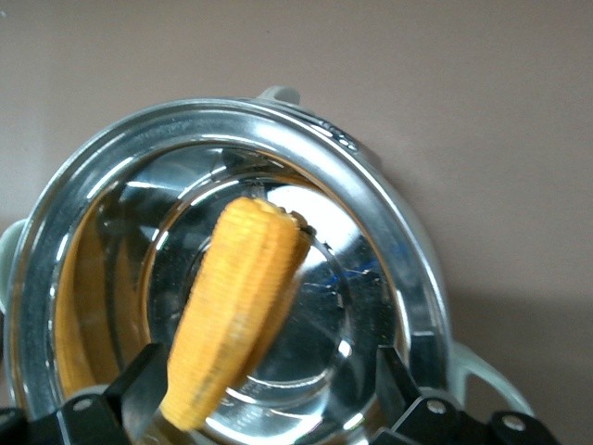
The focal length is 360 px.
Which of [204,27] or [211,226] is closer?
[211,226]

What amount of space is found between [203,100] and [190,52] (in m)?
0.20

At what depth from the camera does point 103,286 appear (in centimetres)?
22.9

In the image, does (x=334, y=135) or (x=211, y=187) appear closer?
(x=334, y=135)

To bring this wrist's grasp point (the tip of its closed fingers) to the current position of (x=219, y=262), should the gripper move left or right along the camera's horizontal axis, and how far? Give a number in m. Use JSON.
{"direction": "left", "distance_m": 0.031}

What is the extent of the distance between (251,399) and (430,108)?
0.803ft

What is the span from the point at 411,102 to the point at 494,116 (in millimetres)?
59

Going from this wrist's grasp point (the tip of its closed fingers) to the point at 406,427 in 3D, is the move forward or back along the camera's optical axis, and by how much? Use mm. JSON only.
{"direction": "back", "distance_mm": 69}

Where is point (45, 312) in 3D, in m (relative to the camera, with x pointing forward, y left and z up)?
(0.206, 0.147, -0.052)

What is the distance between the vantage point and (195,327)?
0.19m

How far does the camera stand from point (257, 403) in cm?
23.9

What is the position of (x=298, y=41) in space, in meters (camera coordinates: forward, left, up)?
(0.303, 0.000, 0.155)

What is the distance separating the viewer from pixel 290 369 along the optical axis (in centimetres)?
23.9

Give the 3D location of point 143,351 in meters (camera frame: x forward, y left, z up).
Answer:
(0.139, 0.061, -0.050)

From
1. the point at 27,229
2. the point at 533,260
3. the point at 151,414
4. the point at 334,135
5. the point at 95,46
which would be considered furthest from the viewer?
the point at 95,46

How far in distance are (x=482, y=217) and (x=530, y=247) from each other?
37 millimetres

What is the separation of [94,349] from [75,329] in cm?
1.8

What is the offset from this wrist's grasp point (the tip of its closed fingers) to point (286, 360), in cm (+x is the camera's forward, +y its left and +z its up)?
(7.6, -0.3, -3.1)

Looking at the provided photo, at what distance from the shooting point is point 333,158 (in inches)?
6.10

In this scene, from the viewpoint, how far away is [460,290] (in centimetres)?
25.6

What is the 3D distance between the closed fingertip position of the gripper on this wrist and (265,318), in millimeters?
30

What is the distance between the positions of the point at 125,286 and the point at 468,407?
0.25 m

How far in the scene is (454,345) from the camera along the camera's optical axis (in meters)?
0.14

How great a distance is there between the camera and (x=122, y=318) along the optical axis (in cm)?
24.1

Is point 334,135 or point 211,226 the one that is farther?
point 211,226

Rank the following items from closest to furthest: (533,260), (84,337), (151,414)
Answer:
(151,414) < (84,337) < (533,260)

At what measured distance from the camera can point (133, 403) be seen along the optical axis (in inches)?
4.72
